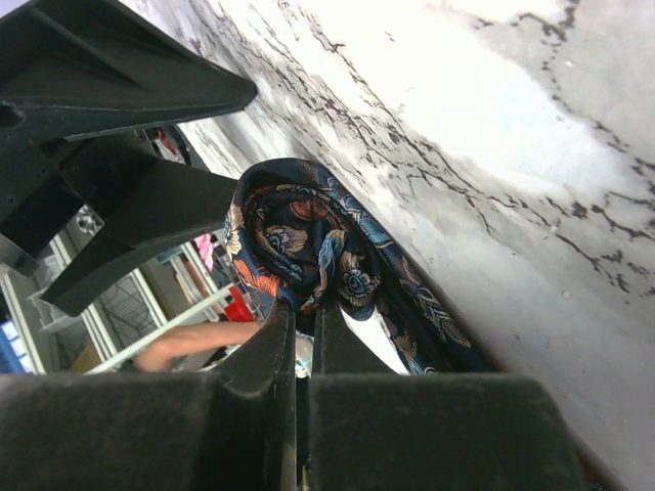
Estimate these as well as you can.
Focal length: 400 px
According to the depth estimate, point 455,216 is 90 mm from the camera.
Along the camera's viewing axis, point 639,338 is 65 mm out.
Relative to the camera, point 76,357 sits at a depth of 2374 mm.
